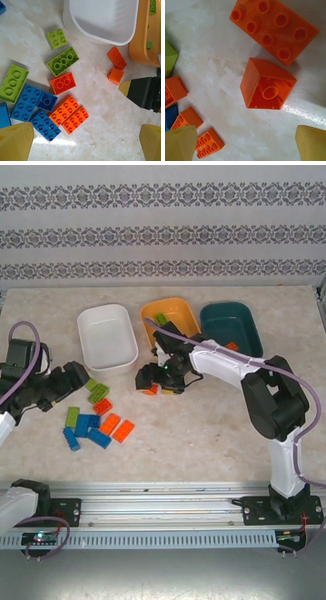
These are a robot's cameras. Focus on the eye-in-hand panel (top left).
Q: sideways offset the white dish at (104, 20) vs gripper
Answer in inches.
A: 1.7 inches to the right, roughly.
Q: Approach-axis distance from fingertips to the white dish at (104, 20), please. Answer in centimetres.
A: Roughly 29.5 centimetres ahead of the tips.
